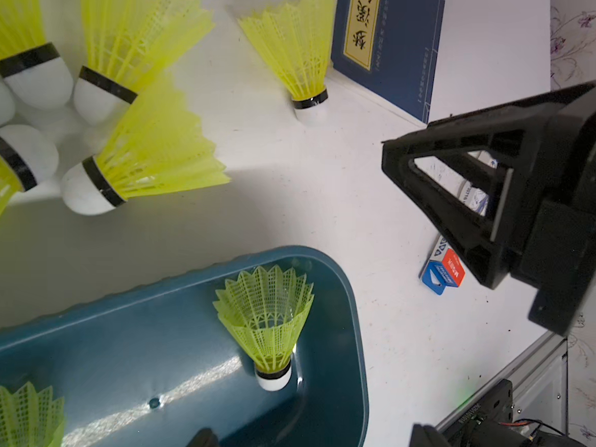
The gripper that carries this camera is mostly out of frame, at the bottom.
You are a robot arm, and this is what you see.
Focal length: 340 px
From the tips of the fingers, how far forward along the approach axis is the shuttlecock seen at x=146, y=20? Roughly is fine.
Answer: Roughly 0.13 m.
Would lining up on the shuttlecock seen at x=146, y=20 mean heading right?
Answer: Nope.
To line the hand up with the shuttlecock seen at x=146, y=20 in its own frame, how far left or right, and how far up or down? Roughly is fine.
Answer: Left: 0.08 m, up: 0.11 m.
